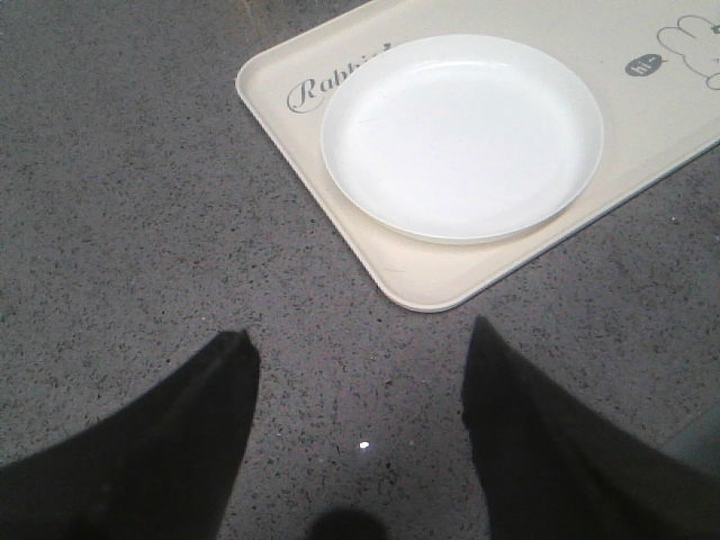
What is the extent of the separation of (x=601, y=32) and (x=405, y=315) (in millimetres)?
279

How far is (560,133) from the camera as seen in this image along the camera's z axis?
37.5 centimetres

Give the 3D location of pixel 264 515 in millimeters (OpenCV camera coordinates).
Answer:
(-47, 131, 270)

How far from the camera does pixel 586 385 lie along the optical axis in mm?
286

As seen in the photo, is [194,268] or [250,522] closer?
[250,522]

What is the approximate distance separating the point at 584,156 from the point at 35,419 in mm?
362

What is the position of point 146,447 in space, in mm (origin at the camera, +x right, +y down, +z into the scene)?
(-29, 27, 74)

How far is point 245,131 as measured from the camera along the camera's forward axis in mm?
417

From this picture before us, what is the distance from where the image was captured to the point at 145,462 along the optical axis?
73 mm

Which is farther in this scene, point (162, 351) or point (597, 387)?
point (162, 351)

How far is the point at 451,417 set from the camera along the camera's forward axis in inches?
11.20

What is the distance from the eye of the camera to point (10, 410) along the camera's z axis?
315 mm

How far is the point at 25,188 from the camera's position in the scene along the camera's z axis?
16.08 inches

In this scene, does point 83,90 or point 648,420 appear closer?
point 648,420

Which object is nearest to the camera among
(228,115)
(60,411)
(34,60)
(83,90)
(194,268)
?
(60,411)

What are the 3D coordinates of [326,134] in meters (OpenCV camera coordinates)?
(-0.023, -0.075, 0.376)

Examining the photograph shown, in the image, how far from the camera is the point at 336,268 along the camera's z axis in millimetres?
341

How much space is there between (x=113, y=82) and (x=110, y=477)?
465mm

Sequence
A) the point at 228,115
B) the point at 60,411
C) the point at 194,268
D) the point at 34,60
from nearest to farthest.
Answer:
1. the point at 60,411
2. the point at 194,268
3. the point at 228,115
4. the point at 34,60

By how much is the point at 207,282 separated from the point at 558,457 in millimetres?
296

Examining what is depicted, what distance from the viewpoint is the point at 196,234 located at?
36.8 centimetres

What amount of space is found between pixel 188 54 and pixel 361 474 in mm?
371

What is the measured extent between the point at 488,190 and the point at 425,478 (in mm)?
179
